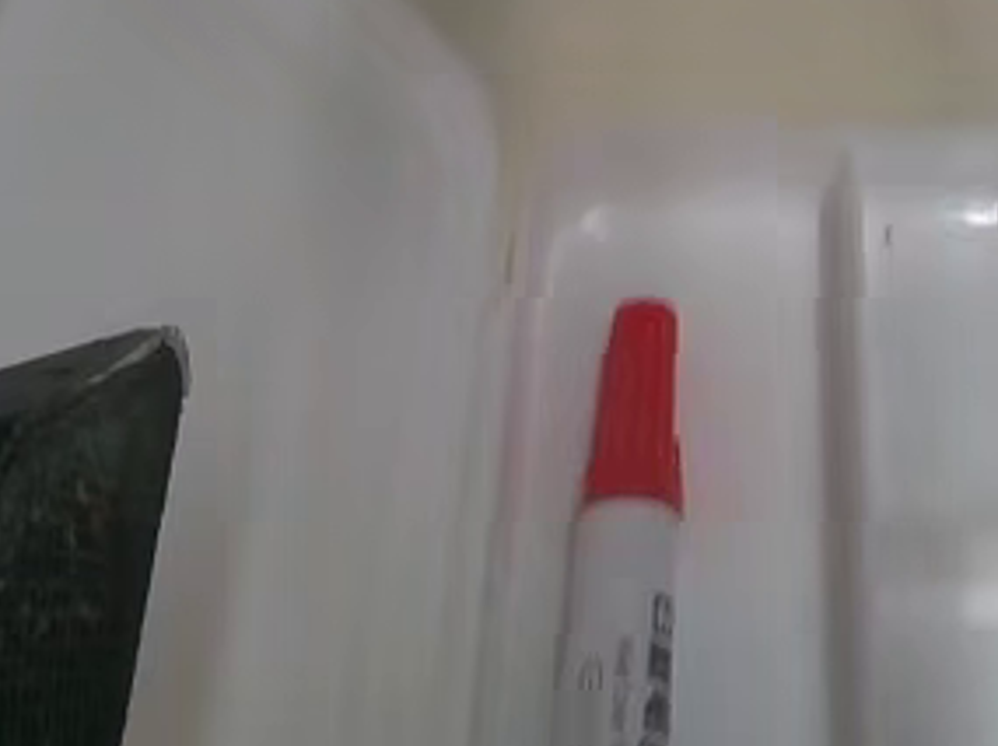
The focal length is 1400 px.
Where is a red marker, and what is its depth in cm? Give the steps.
Location: (618, 628)
Edge pixels: (557, 689), (669, 696)
Size in pixels = sqrt((669 - 557)^2 + (696 - 689)^2) = 112 px
Actual size: about 1.5 cm
Distance from the camera = focal length * actual size / size in pixels = 1400 * 1.5 / 112 = 18.8 cm
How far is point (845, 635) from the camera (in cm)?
19.5
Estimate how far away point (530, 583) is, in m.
0.203
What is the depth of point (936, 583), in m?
0.198
